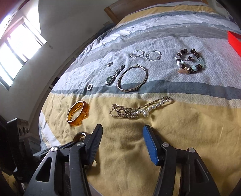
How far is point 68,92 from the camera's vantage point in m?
0.351

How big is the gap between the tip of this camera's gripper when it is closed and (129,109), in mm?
30

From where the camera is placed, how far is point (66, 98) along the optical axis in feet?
1.094

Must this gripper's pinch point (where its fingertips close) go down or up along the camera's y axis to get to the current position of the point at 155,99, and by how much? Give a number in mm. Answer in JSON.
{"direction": "up", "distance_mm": 42}

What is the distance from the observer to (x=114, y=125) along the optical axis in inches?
5.32

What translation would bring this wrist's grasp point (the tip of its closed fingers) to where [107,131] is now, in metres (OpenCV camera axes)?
(-0.024, 0.007, 0.007)

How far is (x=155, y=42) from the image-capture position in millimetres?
216

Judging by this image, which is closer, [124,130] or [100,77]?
[124,130]

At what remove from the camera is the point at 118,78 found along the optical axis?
0.702 ft

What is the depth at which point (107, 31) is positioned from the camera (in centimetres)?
103.7

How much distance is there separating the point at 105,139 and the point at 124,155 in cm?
4.1

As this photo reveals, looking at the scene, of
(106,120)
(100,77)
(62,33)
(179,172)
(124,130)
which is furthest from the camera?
(62,33)

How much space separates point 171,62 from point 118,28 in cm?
117.0

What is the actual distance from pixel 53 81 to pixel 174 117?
5.045ft

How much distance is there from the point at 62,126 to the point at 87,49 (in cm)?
83.7

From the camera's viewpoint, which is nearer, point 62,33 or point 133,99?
point 133,99

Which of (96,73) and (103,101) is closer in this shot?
(103,101)

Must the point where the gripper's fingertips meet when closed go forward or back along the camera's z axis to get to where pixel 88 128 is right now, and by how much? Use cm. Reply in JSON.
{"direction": "forward", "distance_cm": 3.8}

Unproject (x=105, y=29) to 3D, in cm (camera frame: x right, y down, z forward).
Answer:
(-33.0, -143.2, 136.6)

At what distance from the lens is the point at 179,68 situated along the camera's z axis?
5.40 inches

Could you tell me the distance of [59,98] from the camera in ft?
1.295

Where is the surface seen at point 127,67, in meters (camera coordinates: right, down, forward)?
(0.011, -0.088, 0.218)

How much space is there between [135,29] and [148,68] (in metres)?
0.492

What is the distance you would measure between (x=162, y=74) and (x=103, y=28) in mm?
2006

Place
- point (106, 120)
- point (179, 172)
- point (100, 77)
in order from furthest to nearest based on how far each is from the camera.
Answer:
point (100, 77)
point (106, 120)
point (179, 172)

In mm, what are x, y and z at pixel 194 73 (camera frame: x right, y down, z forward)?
(119, -48, 116)

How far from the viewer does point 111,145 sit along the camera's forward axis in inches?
4.73
